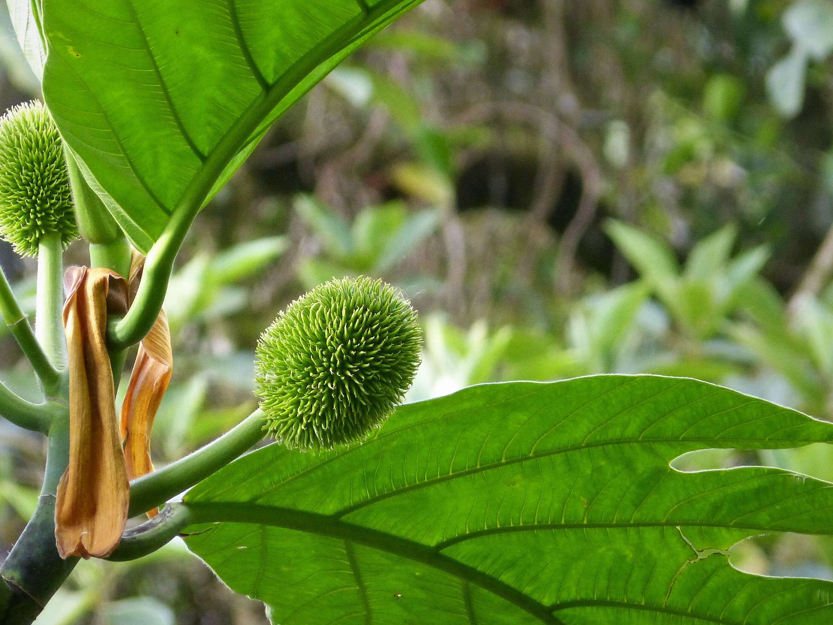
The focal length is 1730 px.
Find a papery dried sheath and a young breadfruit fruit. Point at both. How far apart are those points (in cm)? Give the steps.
Papery dried sheath: pixel (91, 420), depth ≈ 67.8 cm
Young breadfruit fruit: pixel (337, 362), depth ≈ 74.4 cm
Gap across the image ≈ 10.0 cm
Depth gap = 74.4 - 67.8 = 6.6 cm
Total distance = sqrt(gap across the image^2 + depth gap^2) = sqrt(10.0^2 + 6.6^2) = 12.0 cm
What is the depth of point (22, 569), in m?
0.685
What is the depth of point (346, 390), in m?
0.737
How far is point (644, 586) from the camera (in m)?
0.765
